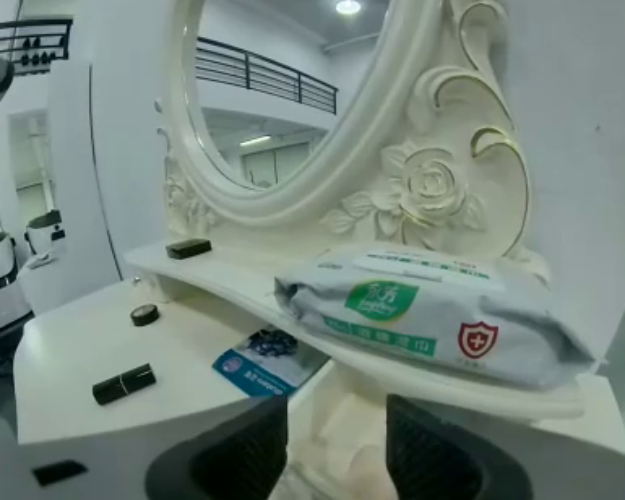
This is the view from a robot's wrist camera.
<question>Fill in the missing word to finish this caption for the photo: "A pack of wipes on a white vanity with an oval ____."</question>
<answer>Mirror</answer>
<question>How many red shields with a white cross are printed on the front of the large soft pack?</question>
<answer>There is one red shield.</answer>
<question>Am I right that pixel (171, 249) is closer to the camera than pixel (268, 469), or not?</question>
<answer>no</answer>
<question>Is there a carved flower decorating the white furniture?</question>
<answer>Yes, a carved rose.</answer>
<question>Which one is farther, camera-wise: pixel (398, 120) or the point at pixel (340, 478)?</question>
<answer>pixel (398, 120)</answer>
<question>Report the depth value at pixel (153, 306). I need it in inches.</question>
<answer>15.7 in</answer>
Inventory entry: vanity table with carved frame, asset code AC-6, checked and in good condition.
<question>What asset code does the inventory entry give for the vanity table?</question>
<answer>The asset code is AC-6.</answer>
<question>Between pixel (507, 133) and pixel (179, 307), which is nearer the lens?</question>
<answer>pixel (507, 133)</answer>
